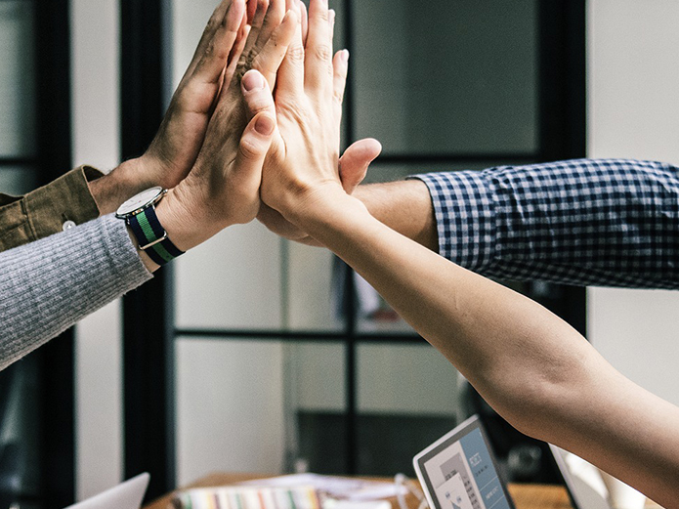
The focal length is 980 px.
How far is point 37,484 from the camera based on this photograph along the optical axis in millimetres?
3499

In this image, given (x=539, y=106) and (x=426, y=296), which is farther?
(x=539, y=106)

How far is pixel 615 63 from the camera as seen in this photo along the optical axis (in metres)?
3.25

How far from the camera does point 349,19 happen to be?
11.0 feet

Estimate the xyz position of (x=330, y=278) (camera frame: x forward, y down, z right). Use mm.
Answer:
(3444, 86, -31)

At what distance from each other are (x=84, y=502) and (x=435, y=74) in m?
2.42

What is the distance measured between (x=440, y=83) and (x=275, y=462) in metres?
1.47

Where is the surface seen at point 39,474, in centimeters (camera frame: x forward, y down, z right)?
(349, 79, -108)

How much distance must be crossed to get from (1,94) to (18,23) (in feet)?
0.84

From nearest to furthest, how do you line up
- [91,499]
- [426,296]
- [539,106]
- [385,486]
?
[426,296], [91,499], [385,486], [539,106]

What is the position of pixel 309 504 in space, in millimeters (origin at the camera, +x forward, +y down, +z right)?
(2029, 519, -63)

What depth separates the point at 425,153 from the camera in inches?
131

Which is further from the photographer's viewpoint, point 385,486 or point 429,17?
point 429,17

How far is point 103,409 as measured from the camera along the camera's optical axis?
3.43 m

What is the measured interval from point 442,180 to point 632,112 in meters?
2.04

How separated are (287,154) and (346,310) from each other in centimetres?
218

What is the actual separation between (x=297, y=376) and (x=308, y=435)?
214 millimetres

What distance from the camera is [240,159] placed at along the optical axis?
4.15 feet

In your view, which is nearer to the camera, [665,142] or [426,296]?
[426,296]

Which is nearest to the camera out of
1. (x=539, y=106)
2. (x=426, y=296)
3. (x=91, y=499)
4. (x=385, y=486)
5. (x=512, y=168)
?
(x=426, y=296)

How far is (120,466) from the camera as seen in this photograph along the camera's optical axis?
11.3ft

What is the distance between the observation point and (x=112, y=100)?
3.35m

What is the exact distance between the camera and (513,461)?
3.25 metres
